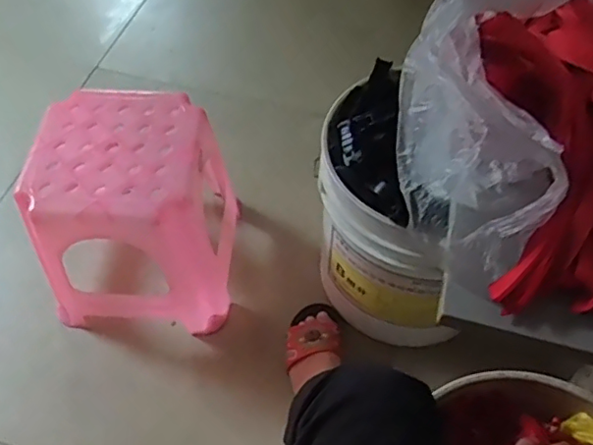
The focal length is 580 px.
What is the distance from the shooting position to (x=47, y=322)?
99.6cm

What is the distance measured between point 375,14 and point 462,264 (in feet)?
2.79

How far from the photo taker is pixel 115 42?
1.38 metres

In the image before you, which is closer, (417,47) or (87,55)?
(417,47)

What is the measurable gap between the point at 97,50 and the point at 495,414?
3.954ft

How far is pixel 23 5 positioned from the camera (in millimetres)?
1527

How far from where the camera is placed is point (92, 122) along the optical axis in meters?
0.85

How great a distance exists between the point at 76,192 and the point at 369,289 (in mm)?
432

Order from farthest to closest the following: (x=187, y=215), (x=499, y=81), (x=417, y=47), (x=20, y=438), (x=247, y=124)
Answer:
1. (x=247, y=124)
2. (x=20, y=438)
3. (x=187, y=215)
4. (x=499, y=81)
5. (x=417, y=47)

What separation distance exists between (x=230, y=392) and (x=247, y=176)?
0.52 metres

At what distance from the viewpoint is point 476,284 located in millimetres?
411

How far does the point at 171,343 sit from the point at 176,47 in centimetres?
75.4

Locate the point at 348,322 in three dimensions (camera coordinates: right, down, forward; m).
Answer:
(0.086, 0.167, 0.978)

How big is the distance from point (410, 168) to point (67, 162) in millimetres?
564

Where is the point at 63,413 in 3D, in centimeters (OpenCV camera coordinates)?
(-37.2, 30.4, 92.5)

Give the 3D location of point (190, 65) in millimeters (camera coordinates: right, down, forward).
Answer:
(-249, -370, 1369)

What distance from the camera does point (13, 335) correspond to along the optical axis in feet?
3.23

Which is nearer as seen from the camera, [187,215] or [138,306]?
[187,215]

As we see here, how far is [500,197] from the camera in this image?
16.80 inches

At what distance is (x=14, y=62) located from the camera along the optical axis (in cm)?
139.7

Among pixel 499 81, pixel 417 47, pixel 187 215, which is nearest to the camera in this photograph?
pixel 417 47

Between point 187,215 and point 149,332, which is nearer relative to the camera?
point 187,215

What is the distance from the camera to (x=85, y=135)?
840 mm
